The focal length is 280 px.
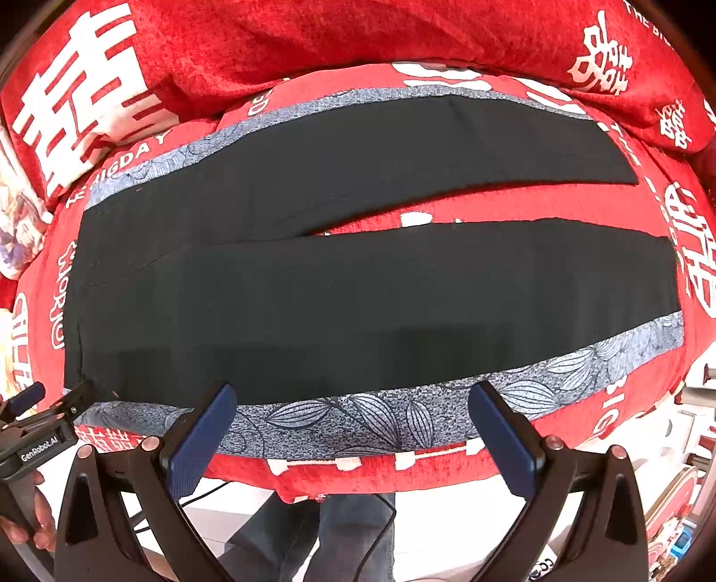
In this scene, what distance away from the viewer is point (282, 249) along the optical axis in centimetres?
20.7

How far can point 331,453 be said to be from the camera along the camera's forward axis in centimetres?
18.9

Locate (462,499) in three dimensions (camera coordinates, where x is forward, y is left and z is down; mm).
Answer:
(642, -341, 603)

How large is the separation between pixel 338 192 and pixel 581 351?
0.245m

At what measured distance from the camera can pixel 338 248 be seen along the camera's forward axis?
0.661 feet

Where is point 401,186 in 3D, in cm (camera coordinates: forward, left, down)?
(20.8, -4.0, -9.6)

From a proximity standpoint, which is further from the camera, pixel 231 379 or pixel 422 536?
pixel 422 536

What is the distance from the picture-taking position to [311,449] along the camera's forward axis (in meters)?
0.189

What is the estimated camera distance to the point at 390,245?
0.199 metres

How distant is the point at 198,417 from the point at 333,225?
0.562 ft

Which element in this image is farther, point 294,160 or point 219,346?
point 294,160

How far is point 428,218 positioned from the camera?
0.693 ft

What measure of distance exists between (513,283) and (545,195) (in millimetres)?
113

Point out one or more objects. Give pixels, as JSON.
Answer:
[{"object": "red printed sofa cover", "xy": [313, 40]}]

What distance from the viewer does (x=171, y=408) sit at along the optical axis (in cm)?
19.1

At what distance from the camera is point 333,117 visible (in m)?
0.231

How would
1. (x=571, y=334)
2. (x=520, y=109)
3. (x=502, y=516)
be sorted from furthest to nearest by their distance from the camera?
(x=502, y=516) → (x=520, y=109) → (x=571, y=334)

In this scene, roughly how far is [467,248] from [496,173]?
0.085 meters
